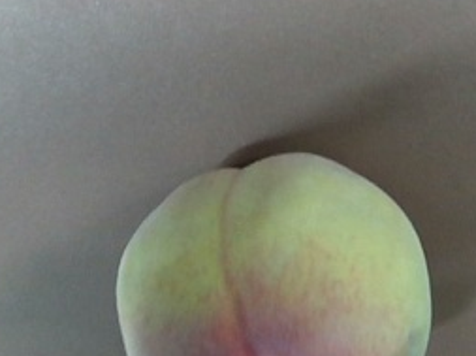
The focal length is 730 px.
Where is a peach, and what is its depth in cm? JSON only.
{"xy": [275, 302], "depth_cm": 15.9}
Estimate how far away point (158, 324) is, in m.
0.167
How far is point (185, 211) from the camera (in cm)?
17.6
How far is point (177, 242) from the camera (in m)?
0.170
